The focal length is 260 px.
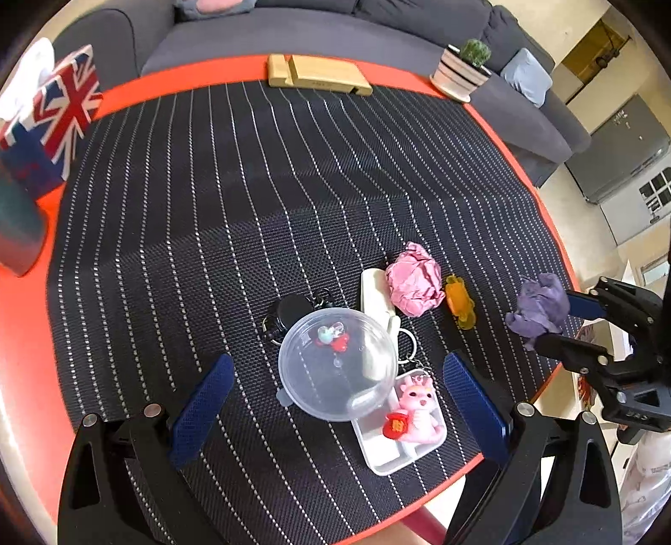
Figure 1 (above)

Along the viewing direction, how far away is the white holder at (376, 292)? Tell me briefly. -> It's 16.6 centimetres away.
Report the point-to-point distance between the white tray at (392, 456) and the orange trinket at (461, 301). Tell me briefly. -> approx 12.1 centimetres
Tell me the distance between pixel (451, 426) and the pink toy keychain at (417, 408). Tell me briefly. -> Somewhere around 5.9 centimetres.
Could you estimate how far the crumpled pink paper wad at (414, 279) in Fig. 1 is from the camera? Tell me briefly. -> 15.3 centimetres.
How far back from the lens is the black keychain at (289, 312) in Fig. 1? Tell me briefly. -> Somewhere near 14.3 centimetres.
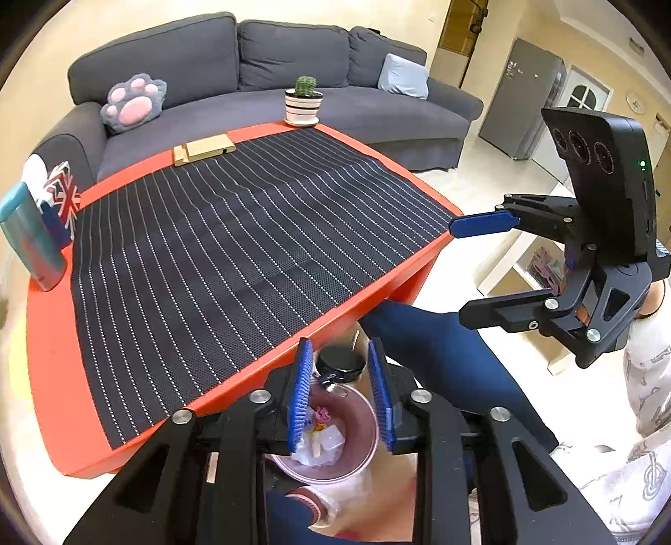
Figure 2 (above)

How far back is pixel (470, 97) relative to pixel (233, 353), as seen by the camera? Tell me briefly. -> Close to 108.1 centimetres.
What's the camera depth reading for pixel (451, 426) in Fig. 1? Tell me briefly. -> 15.3 centimetres.
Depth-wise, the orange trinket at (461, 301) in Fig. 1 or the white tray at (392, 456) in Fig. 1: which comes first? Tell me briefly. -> The white tray is nearer the lens.
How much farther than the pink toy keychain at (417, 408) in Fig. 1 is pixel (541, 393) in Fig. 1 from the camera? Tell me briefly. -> Pixel (541, 393) in Fig. 1 is farther by 6.3 centimetres.
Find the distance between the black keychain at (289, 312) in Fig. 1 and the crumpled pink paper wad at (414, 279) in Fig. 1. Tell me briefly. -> Best guess: 7.7 centimetres.
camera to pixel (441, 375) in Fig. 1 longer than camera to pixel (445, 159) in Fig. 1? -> no
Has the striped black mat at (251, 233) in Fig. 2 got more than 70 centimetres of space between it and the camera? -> no
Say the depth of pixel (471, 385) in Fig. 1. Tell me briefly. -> Close to 8.1 centimetres.
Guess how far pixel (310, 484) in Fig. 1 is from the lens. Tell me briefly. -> It's roughly 11.7 centimetres from the lens.
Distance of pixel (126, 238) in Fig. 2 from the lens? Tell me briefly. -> Approximately 27.8 centimetres.
